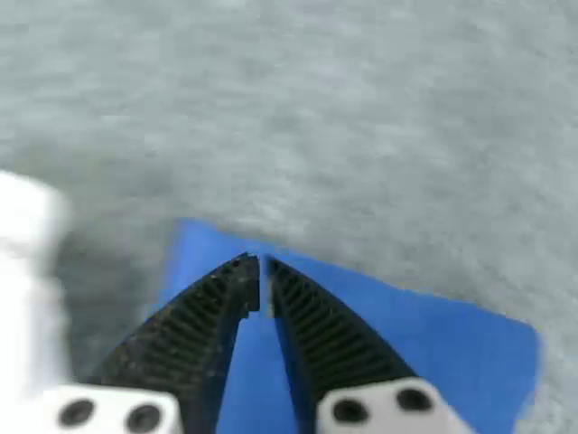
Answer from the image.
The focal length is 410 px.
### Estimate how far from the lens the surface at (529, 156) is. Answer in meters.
about 0.221 m

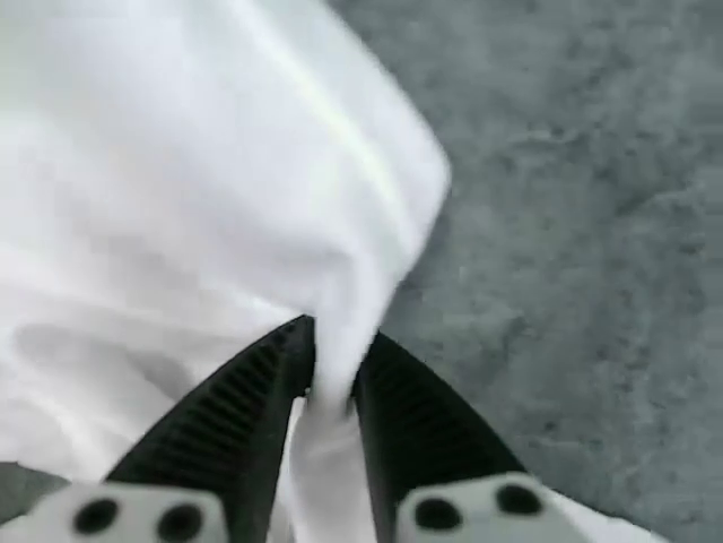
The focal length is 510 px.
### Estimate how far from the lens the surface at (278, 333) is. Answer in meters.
about 0.124 m

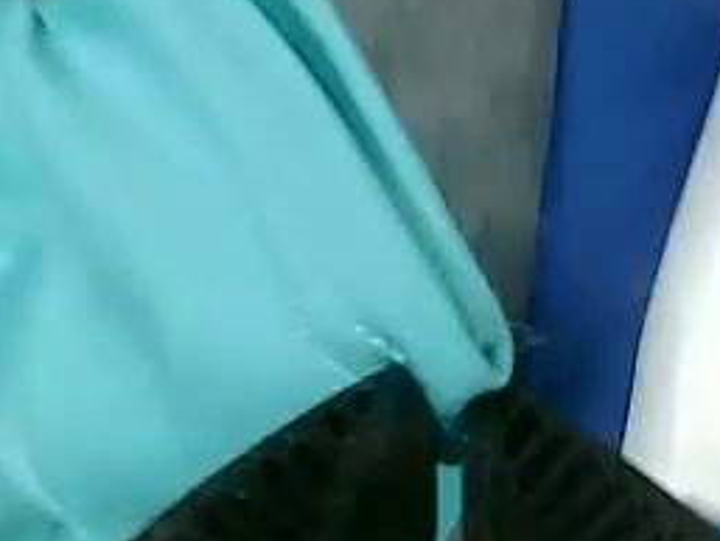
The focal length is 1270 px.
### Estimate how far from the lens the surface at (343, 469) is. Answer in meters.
about 0.121 m

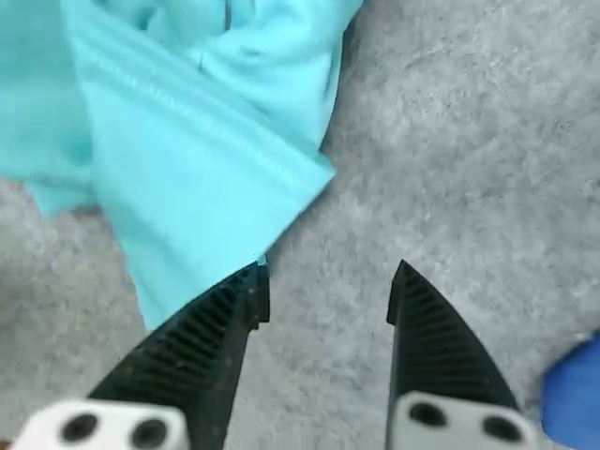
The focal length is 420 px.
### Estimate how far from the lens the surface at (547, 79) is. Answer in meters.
about 0.160 m

